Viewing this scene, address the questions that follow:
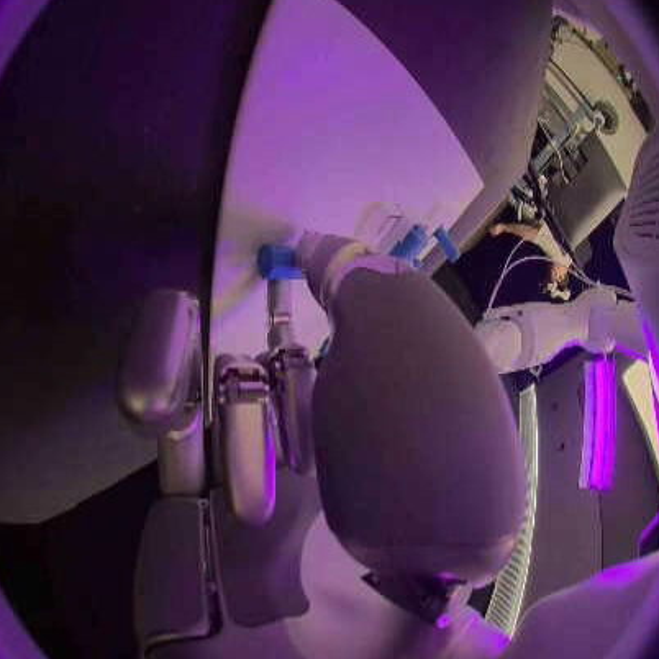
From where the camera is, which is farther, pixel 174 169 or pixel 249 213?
pixel 249 213

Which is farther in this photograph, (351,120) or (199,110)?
(351,120)

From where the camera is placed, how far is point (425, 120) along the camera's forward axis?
0.109 meters

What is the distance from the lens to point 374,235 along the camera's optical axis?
0.516 feet

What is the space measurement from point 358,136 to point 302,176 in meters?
0.034

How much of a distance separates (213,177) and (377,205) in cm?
11.8

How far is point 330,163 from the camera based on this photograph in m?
0.098

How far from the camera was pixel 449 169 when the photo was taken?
0.573 ft

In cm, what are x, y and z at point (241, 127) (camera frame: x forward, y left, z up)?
(6.1, 3.0, 5.7)

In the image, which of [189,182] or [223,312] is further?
[223,312]

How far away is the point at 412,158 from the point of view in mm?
131

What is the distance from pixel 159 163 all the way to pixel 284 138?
48mm

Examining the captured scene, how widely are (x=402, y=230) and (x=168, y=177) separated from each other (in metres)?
0.162

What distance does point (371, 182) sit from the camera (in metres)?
0.128

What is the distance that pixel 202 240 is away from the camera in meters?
0.089

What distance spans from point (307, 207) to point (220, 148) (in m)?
0.055

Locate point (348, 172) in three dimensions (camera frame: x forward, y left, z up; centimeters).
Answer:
(11.0, -1.1, 6.9)

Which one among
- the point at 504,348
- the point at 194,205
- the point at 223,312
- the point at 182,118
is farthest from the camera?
the point at 504,348

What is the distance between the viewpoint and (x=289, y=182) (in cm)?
9.3

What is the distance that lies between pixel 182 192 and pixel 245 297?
0.239 ft

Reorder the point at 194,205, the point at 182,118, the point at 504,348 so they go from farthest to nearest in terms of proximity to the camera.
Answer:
1. the point at 504,348
2. the point at 194,205
3. the point at 182,118

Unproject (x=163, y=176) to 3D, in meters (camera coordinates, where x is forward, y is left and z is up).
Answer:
(0.057, 0.058, 0.044)

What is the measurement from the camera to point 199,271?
3.93 inches
